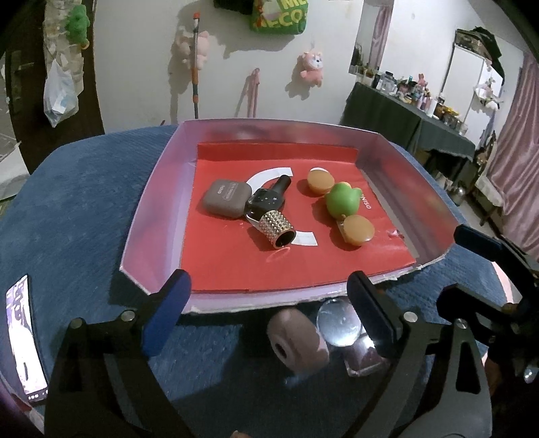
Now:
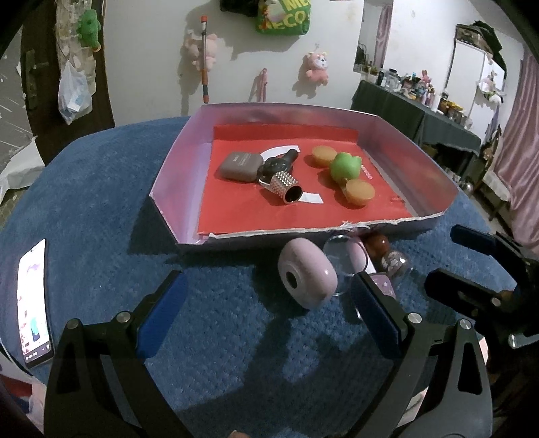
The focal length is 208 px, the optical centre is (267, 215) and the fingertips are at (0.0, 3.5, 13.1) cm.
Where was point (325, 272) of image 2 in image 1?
[316, 351]
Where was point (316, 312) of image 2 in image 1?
[307, 377]
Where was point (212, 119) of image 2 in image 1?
[196, 135]
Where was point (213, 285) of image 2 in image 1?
[199, 345]
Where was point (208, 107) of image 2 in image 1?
[192, 122]
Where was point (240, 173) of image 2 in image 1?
[225, 208]
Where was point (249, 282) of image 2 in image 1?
[236, 343]
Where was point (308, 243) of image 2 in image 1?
[299, 317]
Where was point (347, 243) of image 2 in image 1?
[341, 305]
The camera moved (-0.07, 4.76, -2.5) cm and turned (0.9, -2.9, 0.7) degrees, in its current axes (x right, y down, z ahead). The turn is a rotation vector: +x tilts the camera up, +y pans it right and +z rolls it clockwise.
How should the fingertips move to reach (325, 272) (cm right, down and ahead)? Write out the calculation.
Match in image 1: (316, 351)
Lens distortion: too large to triangulate
Depth by eye ≈ 12.7 cm
Right of the camera ≈ 3.7 cm
Down from the camera ≈ 3.7 cm
Offset = (right, down, depth) - fingertips = (3.7, 3.7, 12.7) - (0.0, 3.5, 13.1) = (3.7, 0.2, -0.4) cm
If I closed now, would that point be between the fingertips? maybe
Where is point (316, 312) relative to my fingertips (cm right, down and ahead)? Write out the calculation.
Match in image 1: (307, 377)
Lens distortion: too large to triangulate
Depth by eye ≈ 14.7 cm
Right of the camera ≈ 3.8 cm
Down from the camera ≈ 7.6 cm
Offset = (right, down, depth) - fingertips = (3.8, 7.6, 14.7) - (0.0, 3.5, 13.1) = (3.8, 4.1, 1.6) cm
If I closed now, would that point be between the fingertips? no
